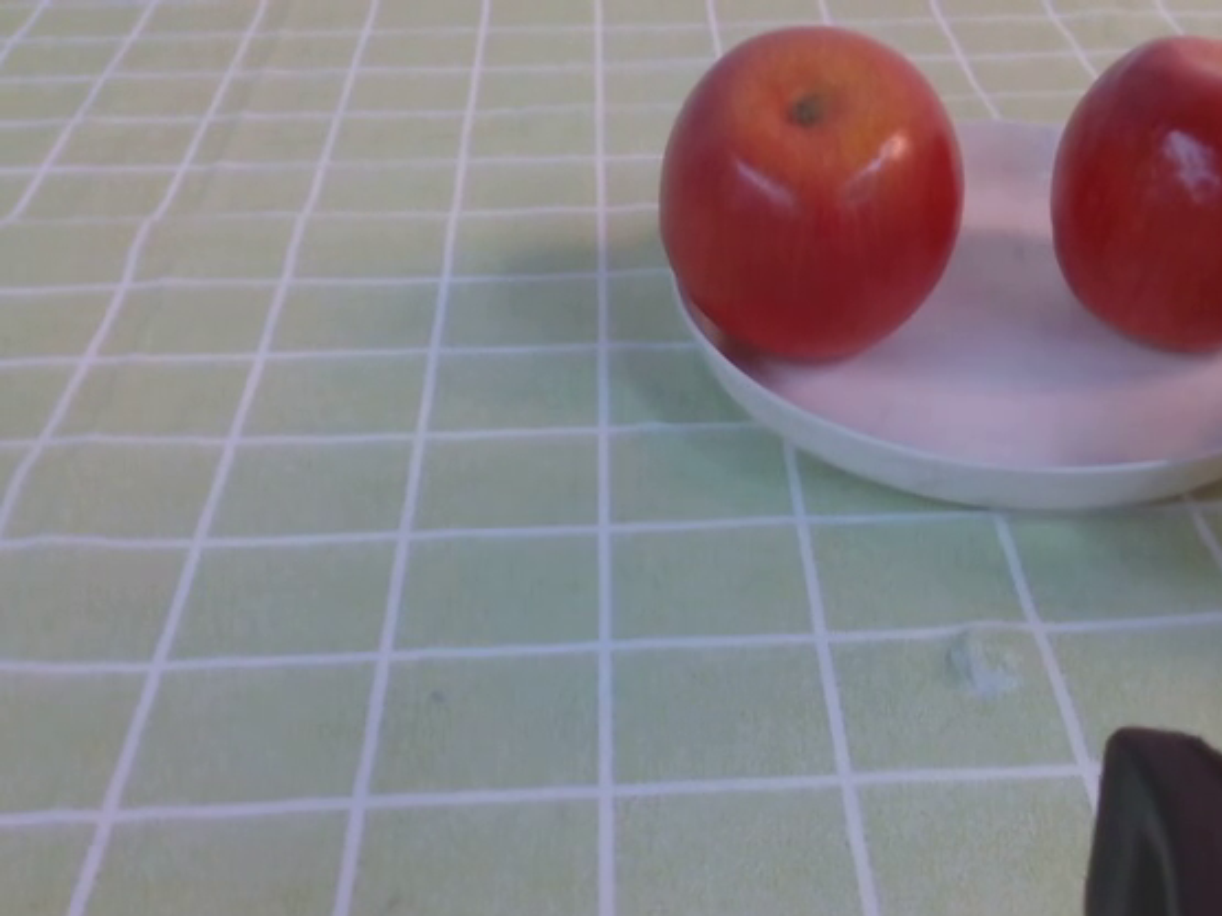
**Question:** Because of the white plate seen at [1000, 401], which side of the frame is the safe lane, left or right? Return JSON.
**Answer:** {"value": "left"}

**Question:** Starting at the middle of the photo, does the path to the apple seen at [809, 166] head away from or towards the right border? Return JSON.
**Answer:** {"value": "towards"}

